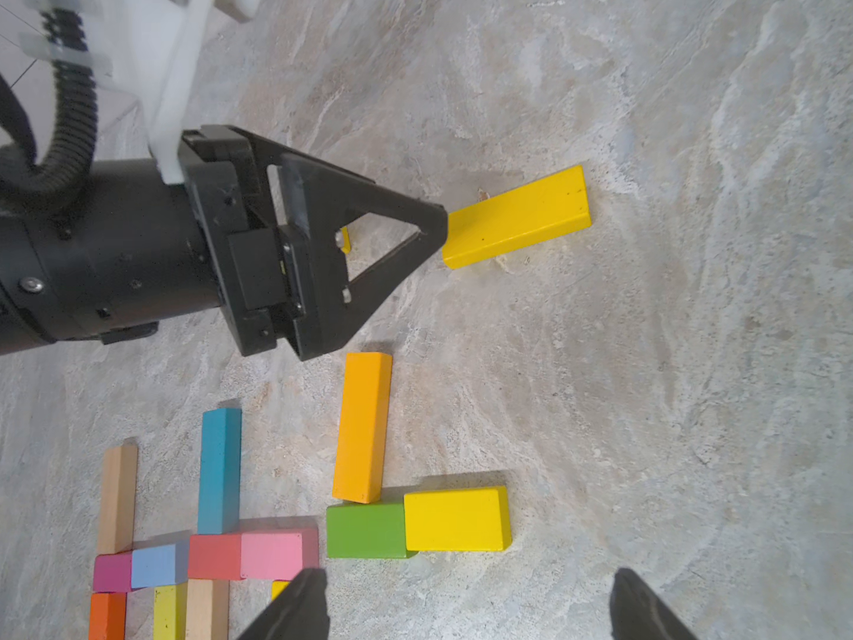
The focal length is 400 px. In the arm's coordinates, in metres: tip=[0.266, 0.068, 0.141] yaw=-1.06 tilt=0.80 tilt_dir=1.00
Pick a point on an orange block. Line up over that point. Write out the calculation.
Orange block: pixel (362, 425)
Spot straight below the gripper: (572, 513)
Gap right in the image ≈ -0.130 m
Gap up in the image ≈ 0.044 m
Image right, in the arm's axes = (cos(yaw), sin(yaw)) = (cos(-1.06), sin(-1.06)) = (0.489, -0.872)
Image up, in the arm's axes = (-sin(yaw), cos(yaw)) = (0.872, 0.489)
Move = gap right × image right + gap up × image up = -0.130 × (0.489, -0.872) + 0.044 × (0.872, 0.489) = (-0.025, 0.135) m
New position = tip + move = (0.266, 0.068) + (-0.025, 0.135) = (0.241, 0.203) m
Distance to move = √((-0.025)² + 0.135²) = 0.137 m
Lined up already (within 0.02 m)? 0.137 ≥ 0.02, so no
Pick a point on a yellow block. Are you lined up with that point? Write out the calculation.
Yellow block: pixel (457, 519)
Spot straight below the gripper: (572, 513)
Gap right in the image ≈ -0.060 m
Gap up in the image ≈ -0.005 m
Image right, in the arm's axes = (cos(yaw), sin(yaw)) = (cos(-1.06), sin(-1.06)) = (0.489, -0.872)
Image up, in the arm's axes = (-sin(yaw), cos(yaw)) = (0.872, 0.489)
Move = gap right × image right + gap up × image up = -0.060 × (0.489, -0.872) + (-0.005) × (0.872, 0.489) = (-0.034, 0.050) m
New position = tip + move = (0.266, 0.068) + (-0.034, 0.050) = (0.232, 0.118) m
Distance to move = √((-0.034)² + 0.050²) = 0.060 m
Lined up (within 0.02 m)? 0.060 ≥ 0.02, so no
